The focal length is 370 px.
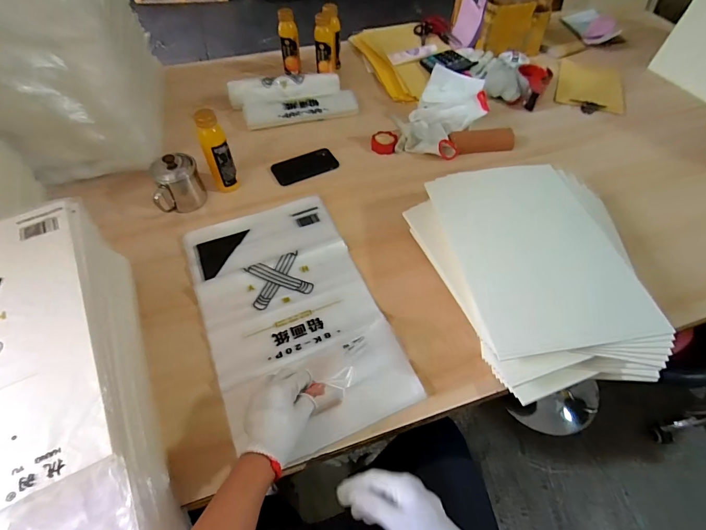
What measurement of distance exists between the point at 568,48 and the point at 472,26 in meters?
0.35

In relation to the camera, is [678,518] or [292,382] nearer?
[292,382]

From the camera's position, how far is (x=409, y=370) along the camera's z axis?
1.901 feet

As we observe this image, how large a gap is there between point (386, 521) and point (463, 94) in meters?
0.86

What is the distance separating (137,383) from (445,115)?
83.7 centimetres

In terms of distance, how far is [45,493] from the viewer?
0.32 meters

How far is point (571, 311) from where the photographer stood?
540 millimetres

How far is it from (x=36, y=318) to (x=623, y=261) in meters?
0.77

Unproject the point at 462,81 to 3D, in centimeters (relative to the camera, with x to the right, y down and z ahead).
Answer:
(25.9, -43.5, 87.7)

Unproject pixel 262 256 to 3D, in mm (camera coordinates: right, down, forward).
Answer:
(-175, -16, 715)

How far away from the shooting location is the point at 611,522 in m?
1.11

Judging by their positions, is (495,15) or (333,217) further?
(495,15)

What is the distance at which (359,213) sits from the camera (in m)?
0.77

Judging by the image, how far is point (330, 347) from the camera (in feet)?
1.97

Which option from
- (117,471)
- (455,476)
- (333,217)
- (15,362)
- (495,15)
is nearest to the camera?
(117,471)

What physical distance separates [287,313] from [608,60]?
123.8cm

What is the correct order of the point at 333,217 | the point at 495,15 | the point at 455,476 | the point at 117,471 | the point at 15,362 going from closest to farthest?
the point at 117,471
the point at 15,362
the point at 455,476
the point at 333,217
the point at 495,15

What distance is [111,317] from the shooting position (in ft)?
1.58

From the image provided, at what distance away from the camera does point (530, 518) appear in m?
1.13

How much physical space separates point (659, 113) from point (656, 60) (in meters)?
0.25

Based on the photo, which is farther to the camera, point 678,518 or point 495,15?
point 678,518

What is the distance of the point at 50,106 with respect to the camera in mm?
670

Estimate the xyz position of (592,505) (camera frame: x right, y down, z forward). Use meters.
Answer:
(0.734, 0.737, 1.137)
